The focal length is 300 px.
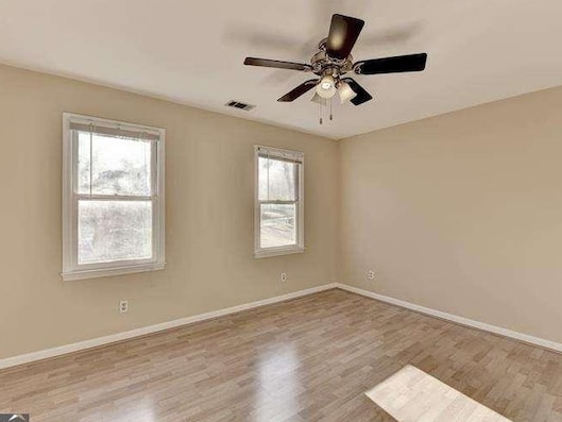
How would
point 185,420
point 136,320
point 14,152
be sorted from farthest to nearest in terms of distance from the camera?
1. point 136,320
2. point 14,152
3. point 185,420

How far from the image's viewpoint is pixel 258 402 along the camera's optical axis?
2.16 m

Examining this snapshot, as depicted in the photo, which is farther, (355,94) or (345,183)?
(345,183)

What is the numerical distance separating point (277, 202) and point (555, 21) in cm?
343

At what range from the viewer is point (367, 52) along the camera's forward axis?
2.31 m

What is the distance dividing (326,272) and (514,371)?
9.70 ft

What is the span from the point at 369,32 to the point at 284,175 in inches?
106

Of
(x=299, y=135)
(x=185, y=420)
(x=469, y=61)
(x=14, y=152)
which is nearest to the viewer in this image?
(x=185, y=420)

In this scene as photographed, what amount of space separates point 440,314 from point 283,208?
260 centimetres

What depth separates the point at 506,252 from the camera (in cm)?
311

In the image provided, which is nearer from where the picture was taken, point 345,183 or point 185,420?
point 185,420

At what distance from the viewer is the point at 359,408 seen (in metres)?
2.04

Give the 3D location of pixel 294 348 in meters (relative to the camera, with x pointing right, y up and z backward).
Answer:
(0.15, -1.38, -2.97)

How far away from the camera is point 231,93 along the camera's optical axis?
325 centimetres

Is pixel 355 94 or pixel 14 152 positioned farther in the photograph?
pixel 14 152

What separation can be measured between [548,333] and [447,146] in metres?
2.30

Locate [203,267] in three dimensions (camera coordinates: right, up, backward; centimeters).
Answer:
(-96, -71, -380)

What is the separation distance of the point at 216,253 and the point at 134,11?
2670 mm

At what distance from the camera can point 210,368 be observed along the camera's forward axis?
104 inches

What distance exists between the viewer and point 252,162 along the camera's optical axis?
165 inches

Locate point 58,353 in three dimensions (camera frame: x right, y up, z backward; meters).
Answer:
(-2.07, -1.34, -2.96)

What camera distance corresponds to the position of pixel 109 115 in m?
3.22

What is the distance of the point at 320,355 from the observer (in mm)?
2807
